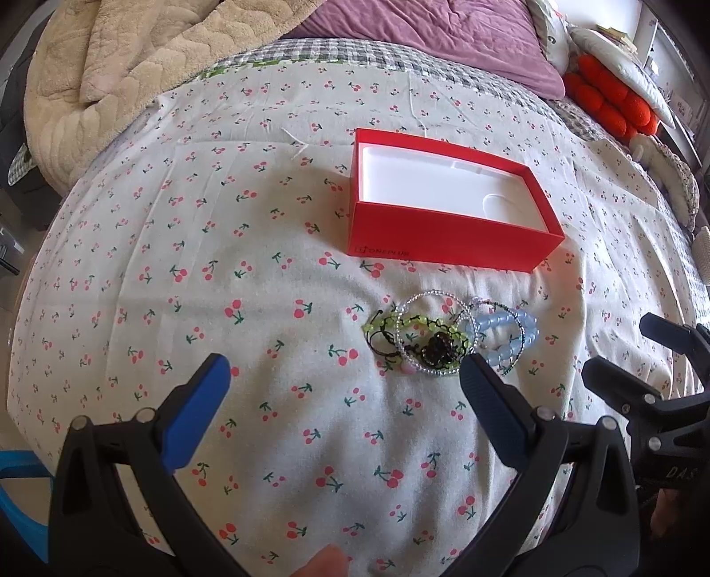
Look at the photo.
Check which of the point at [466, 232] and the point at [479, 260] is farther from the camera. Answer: The point at [479, 260]
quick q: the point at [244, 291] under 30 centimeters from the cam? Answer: Yes
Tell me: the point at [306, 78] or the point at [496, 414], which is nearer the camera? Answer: The point at [496, 414]
